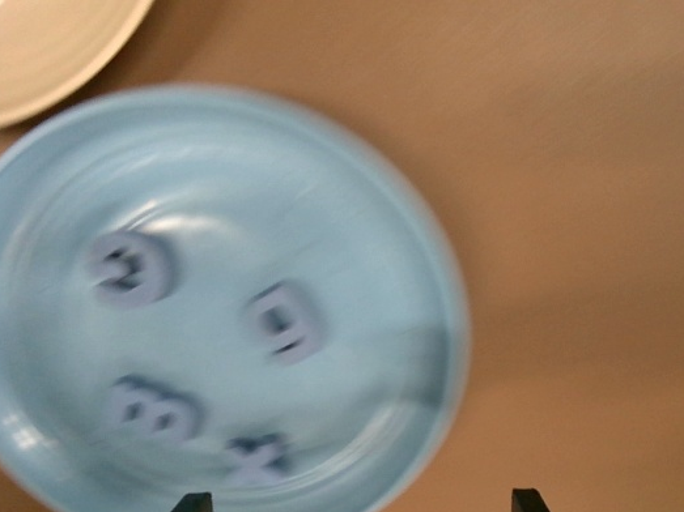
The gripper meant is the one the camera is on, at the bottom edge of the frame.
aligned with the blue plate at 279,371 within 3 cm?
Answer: Nope
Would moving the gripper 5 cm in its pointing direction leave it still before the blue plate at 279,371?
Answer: Yep
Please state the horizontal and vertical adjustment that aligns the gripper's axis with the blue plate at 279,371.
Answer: 4.1 cm to the left, 2.7 cm up
